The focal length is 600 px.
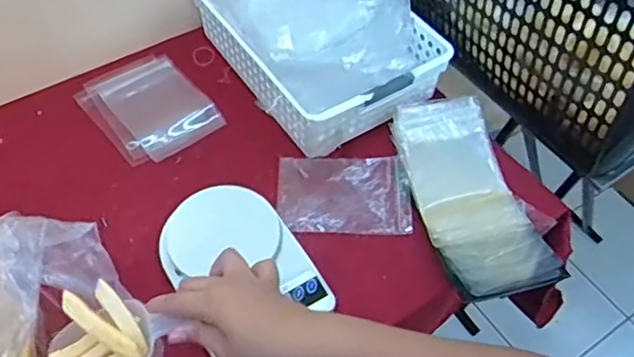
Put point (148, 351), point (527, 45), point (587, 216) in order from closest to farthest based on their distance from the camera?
1. point (148, 351)
2. point (527, 45)
3. point (587, 216)

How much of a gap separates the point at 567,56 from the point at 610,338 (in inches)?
50.21

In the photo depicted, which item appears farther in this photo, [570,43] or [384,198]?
[384,198]

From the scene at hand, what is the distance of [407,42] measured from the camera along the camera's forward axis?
2.557ft

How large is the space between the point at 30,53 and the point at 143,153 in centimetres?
21.4

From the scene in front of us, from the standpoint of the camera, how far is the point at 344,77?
66.7 cm

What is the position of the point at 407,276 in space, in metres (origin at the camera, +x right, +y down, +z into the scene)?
(0.093, 0.101, 0.618)

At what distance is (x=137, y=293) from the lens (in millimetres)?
598

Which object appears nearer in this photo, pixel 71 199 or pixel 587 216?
pixel 71 199

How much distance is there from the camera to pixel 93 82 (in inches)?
30.94

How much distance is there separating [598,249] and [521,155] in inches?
15.12

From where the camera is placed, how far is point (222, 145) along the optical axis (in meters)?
0.739

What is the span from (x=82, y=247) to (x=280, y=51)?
0.300 metres

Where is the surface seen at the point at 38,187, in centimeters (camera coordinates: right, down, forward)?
(-32.3, 1.0, 69.6)

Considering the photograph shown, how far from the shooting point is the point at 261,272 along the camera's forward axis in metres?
0.512

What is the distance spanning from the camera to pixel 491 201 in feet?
2.203

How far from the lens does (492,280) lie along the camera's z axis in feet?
1.960

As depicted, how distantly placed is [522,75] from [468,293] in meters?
0.263

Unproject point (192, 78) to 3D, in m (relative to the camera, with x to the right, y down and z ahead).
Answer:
(-0.165, -0.132, 0.795)

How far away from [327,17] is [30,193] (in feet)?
1.314

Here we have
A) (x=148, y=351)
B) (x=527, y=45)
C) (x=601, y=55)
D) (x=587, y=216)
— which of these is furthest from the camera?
(x=587, y=216)

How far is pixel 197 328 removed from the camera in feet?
1.543
